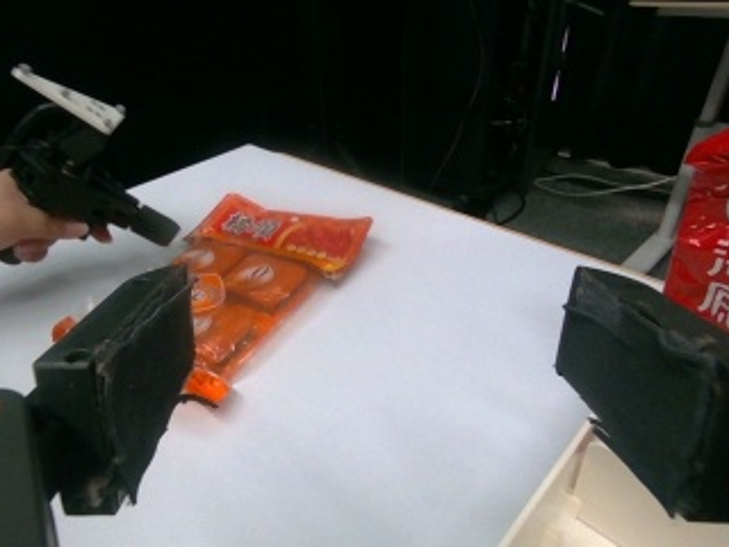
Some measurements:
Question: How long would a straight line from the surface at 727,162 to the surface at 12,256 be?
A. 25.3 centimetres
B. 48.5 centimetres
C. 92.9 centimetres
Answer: B. 48.5 centimetres

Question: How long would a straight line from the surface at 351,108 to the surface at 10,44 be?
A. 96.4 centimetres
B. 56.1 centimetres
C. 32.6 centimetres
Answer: A. 96.4 centimetres

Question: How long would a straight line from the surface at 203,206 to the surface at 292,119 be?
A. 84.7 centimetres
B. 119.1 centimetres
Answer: B. 119.1 centimetres

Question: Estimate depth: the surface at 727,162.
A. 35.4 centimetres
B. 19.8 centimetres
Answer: B. 19.8 centimetres

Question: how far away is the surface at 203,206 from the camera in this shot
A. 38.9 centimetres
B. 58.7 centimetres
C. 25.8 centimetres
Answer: B. 58.7 centimetres

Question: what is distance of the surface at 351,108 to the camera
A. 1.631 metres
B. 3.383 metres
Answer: A. 1.631 metres

